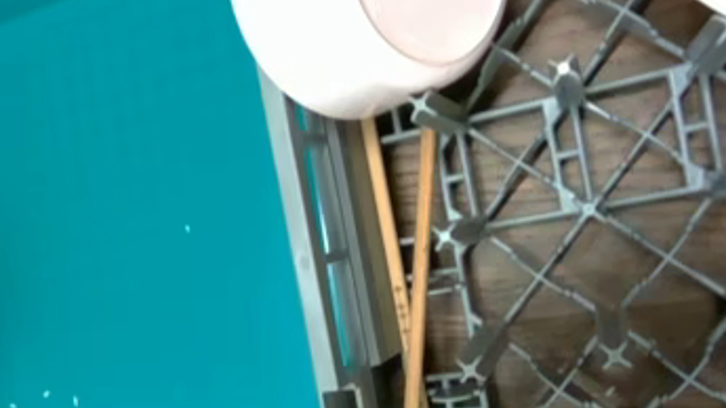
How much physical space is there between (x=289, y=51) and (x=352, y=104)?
36 millimetres

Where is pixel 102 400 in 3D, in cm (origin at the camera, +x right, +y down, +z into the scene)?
(-17.4, 13.1, 42.9)

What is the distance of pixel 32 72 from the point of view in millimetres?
444

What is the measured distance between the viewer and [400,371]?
1.094 feet

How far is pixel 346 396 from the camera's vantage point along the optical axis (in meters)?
0.279

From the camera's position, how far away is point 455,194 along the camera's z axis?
1.149 ft

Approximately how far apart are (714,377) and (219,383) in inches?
10.18

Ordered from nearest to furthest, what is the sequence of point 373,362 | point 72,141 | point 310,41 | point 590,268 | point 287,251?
1. point 310,41
2. point 373,362
3. point 590,268
4. point 287,251
5. point 72,141

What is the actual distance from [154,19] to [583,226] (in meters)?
0.271

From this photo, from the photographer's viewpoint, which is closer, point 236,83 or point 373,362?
point 373,362

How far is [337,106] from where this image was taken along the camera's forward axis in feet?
0.922

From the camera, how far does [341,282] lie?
11.70 inches

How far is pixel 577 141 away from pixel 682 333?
99mm

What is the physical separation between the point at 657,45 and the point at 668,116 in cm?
3.2

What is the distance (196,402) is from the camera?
15.96 inches

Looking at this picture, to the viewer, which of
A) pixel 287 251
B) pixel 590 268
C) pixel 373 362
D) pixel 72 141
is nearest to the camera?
pixel 373 362

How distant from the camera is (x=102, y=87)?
426 millimetres

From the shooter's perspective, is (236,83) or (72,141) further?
(72,141)

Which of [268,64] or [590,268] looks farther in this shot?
[590,268]

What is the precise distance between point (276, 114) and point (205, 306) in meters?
0.167

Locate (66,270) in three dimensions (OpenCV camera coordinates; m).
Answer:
(-0.199, 0.044, 0.437)

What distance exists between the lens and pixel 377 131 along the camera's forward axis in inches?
14.02

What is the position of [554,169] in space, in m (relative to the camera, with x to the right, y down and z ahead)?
(0.088, -0.015, 0.333)
